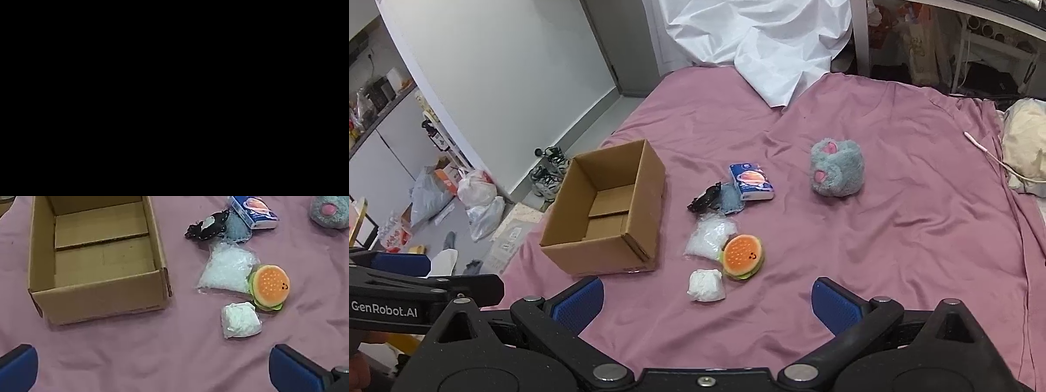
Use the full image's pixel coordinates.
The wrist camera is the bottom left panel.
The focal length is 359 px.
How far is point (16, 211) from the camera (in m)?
0.541
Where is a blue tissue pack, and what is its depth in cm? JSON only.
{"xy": [252, 210], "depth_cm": 47.9}
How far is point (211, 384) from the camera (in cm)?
38.0
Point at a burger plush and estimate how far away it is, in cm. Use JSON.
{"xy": [269, 286], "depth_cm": 41.6}
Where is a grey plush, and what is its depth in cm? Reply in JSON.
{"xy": [334, 201], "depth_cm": 44.4}
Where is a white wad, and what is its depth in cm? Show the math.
Pixel: (240, 320)
Edge pixels: (221, 322), (259, 319)
Span in the image = √((259 - 221)² + (322 - 319)²) = 38 px
True span ≈ 4.5 cm
Depth = focal length × true span / span in the image = 359 × 4.5 / 38 = 42.5 cm
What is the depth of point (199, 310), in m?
0.441
